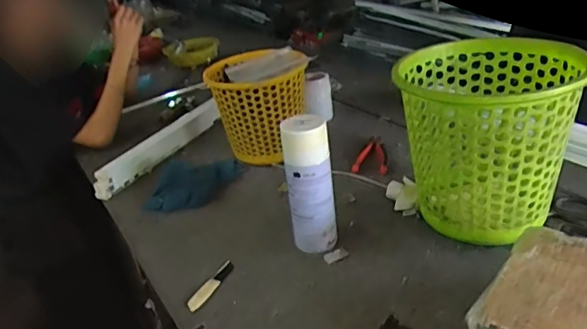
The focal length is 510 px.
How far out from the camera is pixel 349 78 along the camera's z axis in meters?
1.616

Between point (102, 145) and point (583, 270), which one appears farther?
point (102, 145)

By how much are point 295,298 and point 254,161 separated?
0.426 meters

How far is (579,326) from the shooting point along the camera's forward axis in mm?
460

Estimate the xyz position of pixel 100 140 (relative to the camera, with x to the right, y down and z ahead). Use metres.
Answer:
(-0.475, -0.060, 1.252)

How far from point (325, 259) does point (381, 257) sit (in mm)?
85

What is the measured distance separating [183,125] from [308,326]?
710 millimetres

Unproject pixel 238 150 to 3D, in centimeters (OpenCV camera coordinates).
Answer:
(-11.6, -3.1, 107.9)

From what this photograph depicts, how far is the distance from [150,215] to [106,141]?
0.406m

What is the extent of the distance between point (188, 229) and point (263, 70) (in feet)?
1.191

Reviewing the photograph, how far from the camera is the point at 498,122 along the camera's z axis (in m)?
0.626

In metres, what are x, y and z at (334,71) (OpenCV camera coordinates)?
(0.138, -0.311, 1.705)

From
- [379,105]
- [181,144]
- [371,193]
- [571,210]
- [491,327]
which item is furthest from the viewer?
[379,105]

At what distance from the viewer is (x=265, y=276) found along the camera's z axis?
77.0 cm

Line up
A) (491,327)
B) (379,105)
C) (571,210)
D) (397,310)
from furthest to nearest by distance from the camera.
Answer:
1. (379,105)
2. (571,210)
3. (397,310)
4. (491,327)

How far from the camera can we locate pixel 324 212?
0.770m

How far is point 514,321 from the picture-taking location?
1.584 ft

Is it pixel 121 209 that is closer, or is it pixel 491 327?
pixel 491 327

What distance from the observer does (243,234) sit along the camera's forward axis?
0.878m

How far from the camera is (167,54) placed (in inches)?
70.33

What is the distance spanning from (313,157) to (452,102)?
0.204 meters

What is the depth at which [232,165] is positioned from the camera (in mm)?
1062

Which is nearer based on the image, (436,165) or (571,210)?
(436,165)
